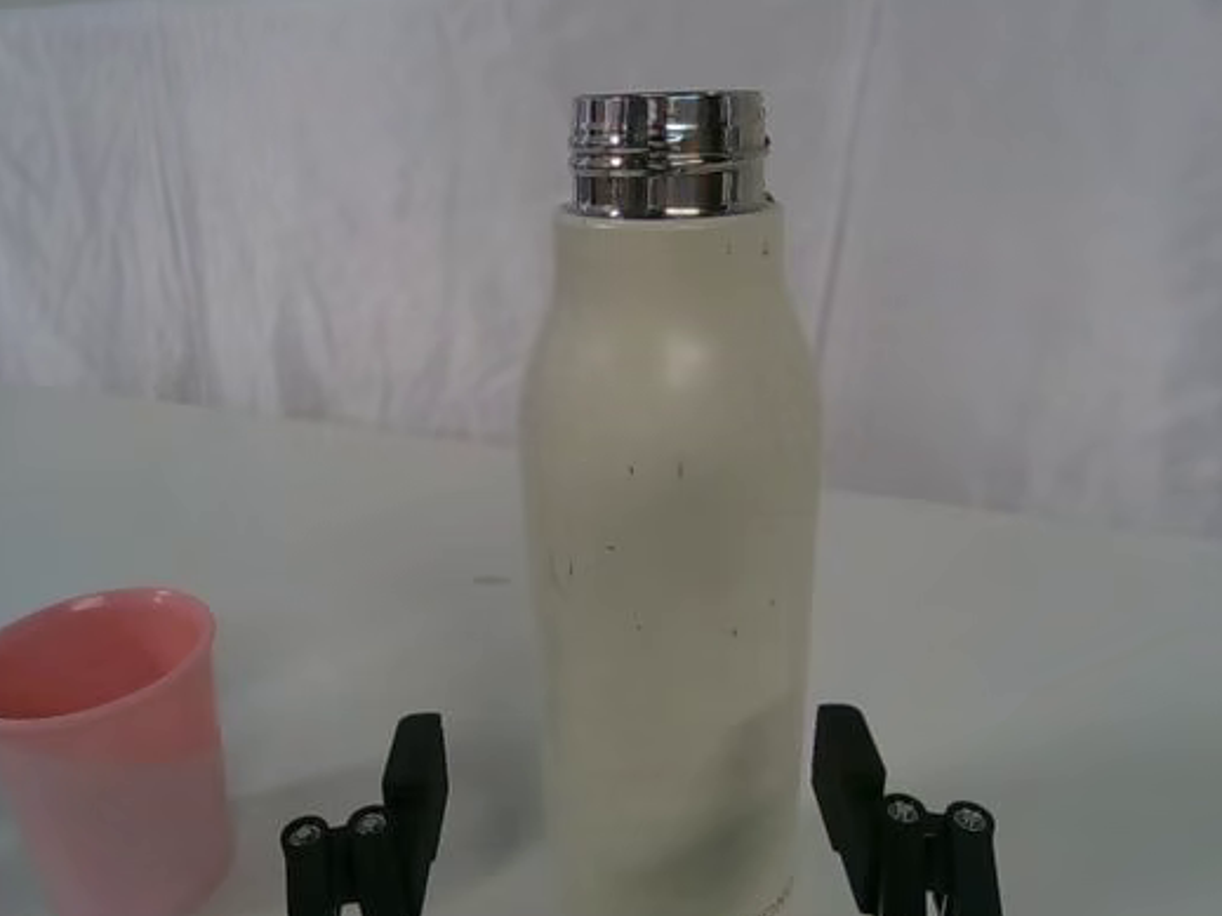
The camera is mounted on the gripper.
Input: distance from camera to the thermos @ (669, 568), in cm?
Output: Roughly 16.9 cm.
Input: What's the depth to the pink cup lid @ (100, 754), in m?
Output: 0.239 m from the camera.
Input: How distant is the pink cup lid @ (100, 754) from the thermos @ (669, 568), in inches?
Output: Looks like 6.7 in.
